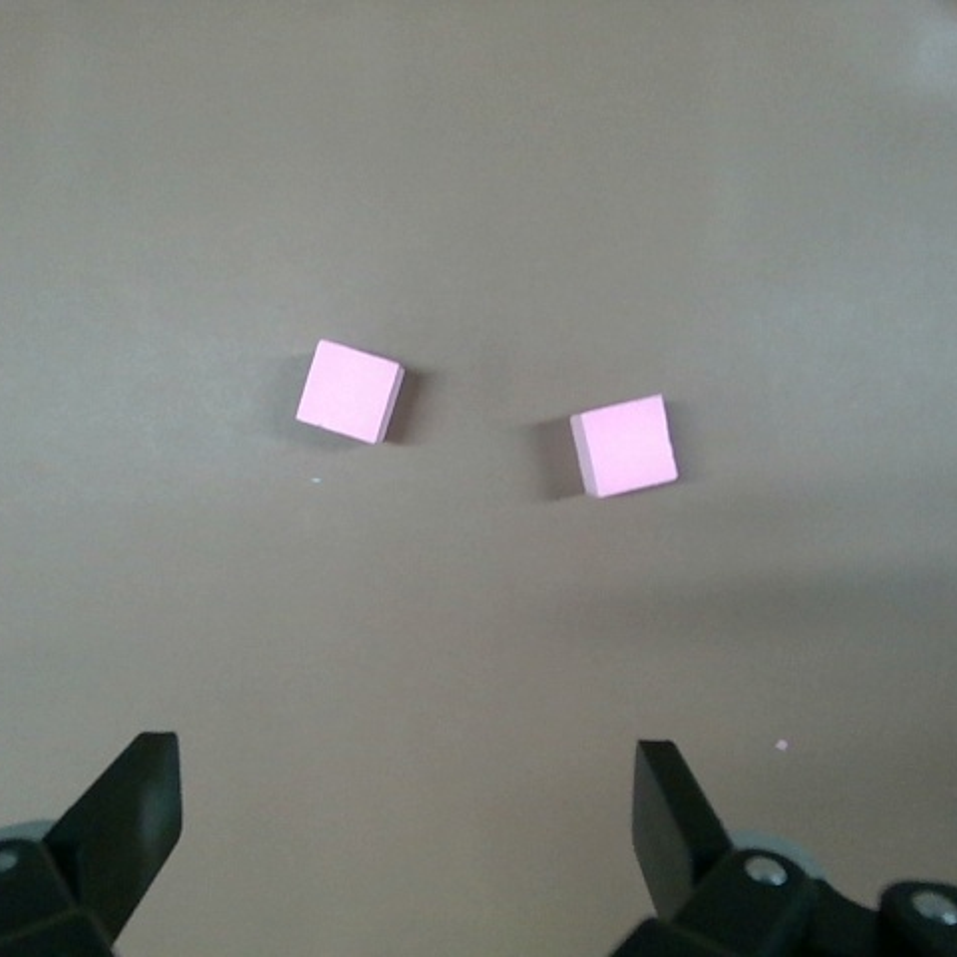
[request] does the gripper need to shift right to line up with the block at (351,387)
a. Yes b. No
[reply] b
[request] does the gripper need to shift right to line up with the reddish-pink foam cube at (621,439)
a. No b. Yes
[reply] b
[request] Along the gripper's forward direction, how far do the fingertips have left to the block at (351,387)?
a. 72 cm b. 40 cm
[reply] b
